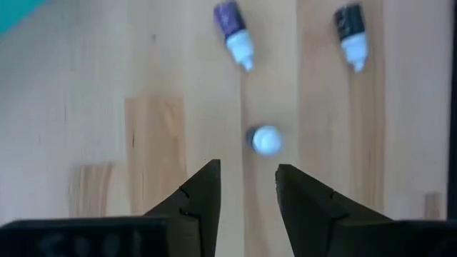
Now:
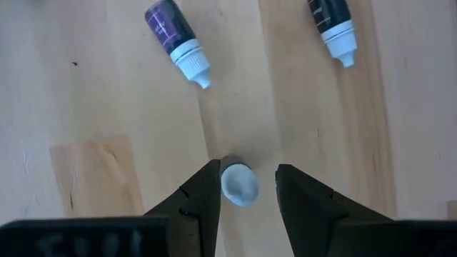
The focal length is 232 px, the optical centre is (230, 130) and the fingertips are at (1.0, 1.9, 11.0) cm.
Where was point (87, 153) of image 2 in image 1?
[151, 105]
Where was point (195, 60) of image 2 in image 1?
[244, 46]
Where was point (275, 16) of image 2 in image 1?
[307, 24]
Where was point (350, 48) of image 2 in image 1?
[361, 55]
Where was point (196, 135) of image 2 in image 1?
[234, 105]
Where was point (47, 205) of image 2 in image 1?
[115, 142]
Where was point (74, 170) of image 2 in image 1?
[139, 118]
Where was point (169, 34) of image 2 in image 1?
[229, 24]
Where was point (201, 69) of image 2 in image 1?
[247, 54]
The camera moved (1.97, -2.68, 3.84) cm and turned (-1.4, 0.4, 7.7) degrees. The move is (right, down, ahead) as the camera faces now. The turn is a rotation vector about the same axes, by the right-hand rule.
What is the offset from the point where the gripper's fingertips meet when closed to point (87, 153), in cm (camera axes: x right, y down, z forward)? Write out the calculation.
Match in image 1: (151, 105)
Lens distortion: small
Without the rotation = (151, 105) rotated by (1.4, -0.4, -7.7) degrees = (146, 110)
Shift in x = 146 - 87 = 59 px
Pixels from centre = 146 - 230 = -84 px
Depth = (focal length × move right - pixels from centre × move ahead) / shift = (232 × 1.97 - (-84) × 3.84) / 59 = (457.04 - (-322.56)) / 59 = 779.6 / 59 = 13.2 cm
Right of the camera = (x - centre x) × depth / focal length = (87 - 230) × 13.2 / 232 = -8.1 cm
Down from the camera = (y - centre y) × depth / focal length = (153 - 130) × 13.2 / 232 = 1.3 cm
Offset = (right, down, depth) - fingertips = (-8.1, 1.3, 13.2) - (1.0, 1.9, 11.0) = (-9.1, -0.6, 2.2) cm
If I closed now, would that point be between the fingertips? no
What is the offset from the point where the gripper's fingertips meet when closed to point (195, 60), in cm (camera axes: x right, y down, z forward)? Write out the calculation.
Match in image 1: (244, 46)
Lens distortion: small
Without the rotation = (244, 46) rotated by (1.4, -0.4, -7.7) degrees = (231, 39)
Shift in x = 231 - 195 = 36 px
Pixels from centre = 231 - 230 = 1 px
Depth = (focal length × move right - pixels from centre × move ahead) / shift = (232 × 1.97 - 1 × 3.84) / 36 = (457.04 - 3.84) / 36 = 453.2 / 36 = 12.6 cm
Right of the camera = (x - centre x) × depth / focal length = (195 - 230) × 12.6 / 232 = -1.9 cm
Down from the camera = (y - centre y) × depth / focal length = (60 - 130) × 12.6 / 232 = -3.8 cm
Offset = (right, down, depth) - fingertips = (-1.9, -3.8, 12.6) - (1.0, 1.9, 11.0) = (-2.9, -5.7, 1.6) cm
If I closed now, would that point be between the fingertips? no
